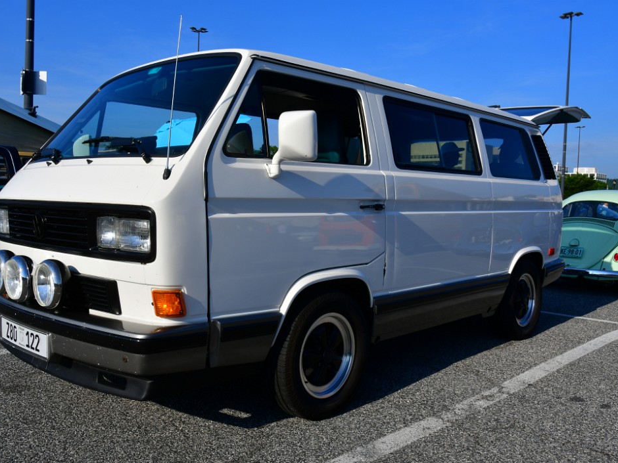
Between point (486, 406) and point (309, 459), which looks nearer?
point (309, 459)

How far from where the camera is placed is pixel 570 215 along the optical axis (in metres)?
9.35

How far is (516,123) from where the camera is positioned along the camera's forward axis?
5.66 meters

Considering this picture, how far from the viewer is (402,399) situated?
12.3 ft

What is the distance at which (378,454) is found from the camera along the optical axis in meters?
2.96

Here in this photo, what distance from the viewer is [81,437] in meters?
2.98

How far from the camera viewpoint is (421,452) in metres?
3.01

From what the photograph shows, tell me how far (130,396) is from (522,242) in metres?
3.90

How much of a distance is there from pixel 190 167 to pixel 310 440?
1595 mm

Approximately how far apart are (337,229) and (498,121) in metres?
2.75

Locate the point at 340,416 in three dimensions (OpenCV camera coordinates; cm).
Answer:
(19, 112, 345)

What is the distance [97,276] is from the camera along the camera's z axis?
2825 mm

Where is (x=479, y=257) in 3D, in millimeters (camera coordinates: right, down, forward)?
(1394, 209, 4679)

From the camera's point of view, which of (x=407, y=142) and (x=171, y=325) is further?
(x=407, y=142)

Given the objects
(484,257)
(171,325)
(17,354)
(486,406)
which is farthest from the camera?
(484,257)

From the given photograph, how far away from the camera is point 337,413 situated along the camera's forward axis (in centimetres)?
347

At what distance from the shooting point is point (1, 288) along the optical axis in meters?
3.32

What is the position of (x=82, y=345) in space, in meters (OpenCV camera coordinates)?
(-1.09, 0.55, 2.72)

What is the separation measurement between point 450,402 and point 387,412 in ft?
1.60

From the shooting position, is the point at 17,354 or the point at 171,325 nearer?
the point at 171,325

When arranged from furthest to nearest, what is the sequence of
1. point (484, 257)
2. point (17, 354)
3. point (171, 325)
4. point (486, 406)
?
point (484, 257), point (486, 406), point (17, 354), point (171, 325)

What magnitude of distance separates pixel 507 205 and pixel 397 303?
1811 millimetres

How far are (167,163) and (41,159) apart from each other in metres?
1.44
